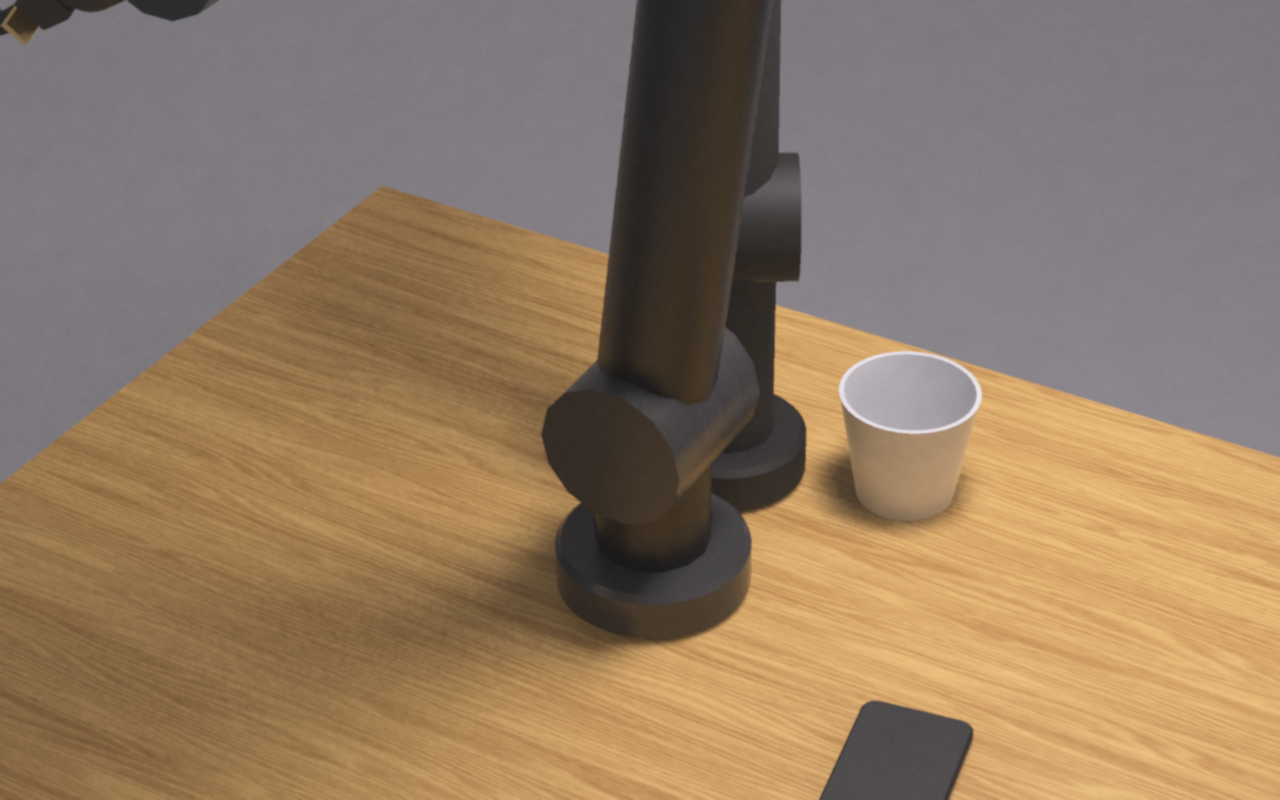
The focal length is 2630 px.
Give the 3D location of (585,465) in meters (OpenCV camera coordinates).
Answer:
(-0.033, 0.039, 1.575)

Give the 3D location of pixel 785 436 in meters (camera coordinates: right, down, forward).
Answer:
(0.096, 0.024, 1.738)

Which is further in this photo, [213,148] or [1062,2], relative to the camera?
[1062,2]

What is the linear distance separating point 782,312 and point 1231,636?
0.450 m

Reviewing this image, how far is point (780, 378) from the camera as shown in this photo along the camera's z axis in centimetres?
185.4

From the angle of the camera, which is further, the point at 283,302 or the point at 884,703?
the point at 283,302

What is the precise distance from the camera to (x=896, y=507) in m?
1.712

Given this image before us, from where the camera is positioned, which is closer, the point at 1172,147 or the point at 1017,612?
the point at 1017,612

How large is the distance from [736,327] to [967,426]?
16.2 cm

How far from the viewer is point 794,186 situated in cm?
161.8

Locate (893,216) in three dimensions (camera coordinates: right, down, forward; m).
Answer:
(0.330, -0.239, 3.426)

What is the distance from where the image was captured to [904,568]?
1679 millimetres

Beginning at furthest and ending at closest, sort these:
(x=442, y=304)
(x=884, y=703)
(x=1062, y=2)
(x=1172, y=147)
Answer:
(x=1062, y=2)
(x=1172, y=147)
(x=442, y=304)
(x=884, y=703)

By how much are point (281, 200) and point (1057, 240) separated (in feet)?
3.338

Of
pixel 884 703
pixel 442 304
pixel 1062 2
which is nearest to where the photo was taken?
pixel 884 703

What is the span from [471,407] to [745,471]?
0.225m

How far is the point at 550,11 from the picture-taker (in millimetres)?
3914

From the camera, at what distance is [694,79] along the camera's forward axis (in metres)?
1.407

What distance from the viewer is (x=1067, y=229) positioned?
339.4 centimetres

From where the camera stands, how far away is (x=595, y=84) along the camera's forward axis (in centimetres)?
372.8

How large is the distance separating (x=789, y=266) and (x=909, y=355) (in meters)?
0.144

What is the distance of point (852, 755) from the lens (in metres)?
1.526
